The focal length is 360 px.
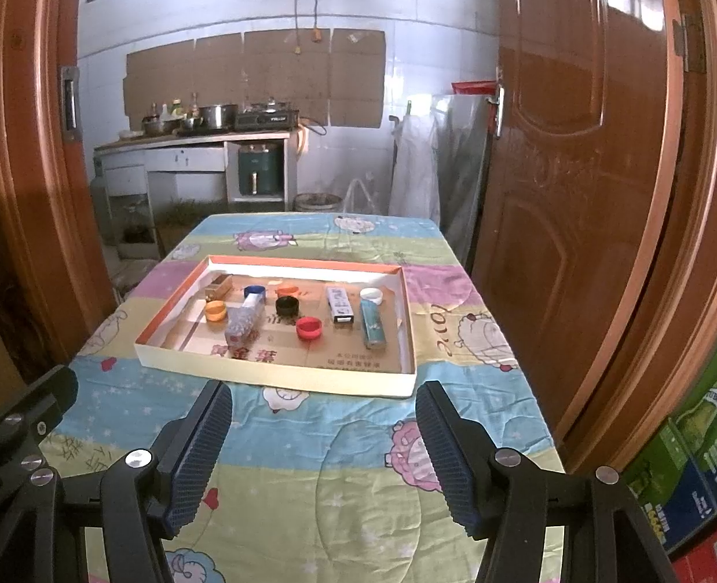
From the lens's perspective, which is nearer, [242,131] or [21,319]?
[21,319]

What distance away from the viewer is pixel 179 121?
5.416 feet

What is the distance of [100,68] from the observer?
172.1cm

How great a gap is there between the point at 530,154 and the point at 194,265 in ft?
2.847

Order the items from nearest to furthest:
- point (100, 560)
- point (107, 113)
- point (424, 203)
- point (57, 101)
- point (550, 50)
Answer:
point (100, 560) → point (57, 101) → point (550, 50) → point (424, 203) → point (107, 113)

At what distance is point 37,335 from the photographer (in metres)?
0.287

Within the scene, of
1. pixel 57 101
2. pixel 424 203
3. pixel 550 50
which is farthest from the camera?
pixel 424 203

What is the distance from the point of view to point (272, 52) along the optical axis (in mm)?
1845

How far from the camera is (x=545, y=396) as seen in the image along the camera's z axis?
72.4 centimetres

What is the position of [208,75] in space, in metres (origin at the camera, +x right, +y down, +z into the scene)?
(-0.947, -1.420, 1.877)

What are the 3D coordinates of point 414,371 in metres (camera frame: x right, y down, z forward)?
(0.054, 0.075, 0.331)

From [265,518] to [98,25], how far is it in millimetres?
3091

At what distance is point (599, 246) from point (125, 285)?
1.528m

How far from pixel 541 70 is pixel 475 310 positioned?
2.312ft

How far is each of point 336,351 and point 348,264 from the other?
16.7cm

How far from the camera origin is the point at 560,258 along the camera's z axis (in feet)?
2.324

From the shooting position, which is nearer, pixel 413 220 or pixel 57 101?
pixel 57 101

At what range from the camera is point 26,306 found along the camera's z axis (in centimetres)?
27.9

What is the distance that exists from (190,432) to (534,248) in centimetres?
92.4

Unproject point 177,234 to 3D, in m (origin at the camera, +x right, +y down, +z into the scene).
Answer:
(-1.067, -0.343, 1.913)

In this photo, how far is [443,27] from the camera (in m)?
1.789

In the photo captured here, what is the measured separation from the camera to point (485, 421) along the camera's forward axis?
1.050 ft

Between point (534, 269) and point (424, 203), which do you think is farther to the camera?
point (424, 203)
